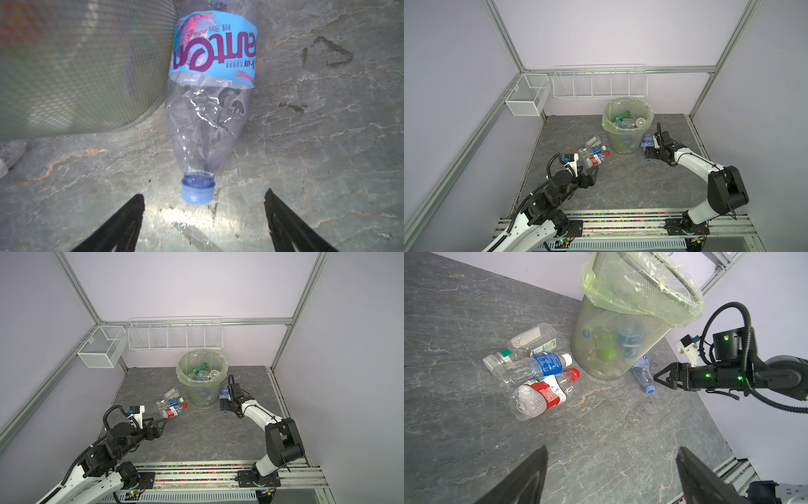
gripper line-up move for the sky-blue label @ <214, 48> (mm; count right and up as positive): 10, 85
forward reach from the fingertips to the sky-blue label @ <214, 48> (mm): 69
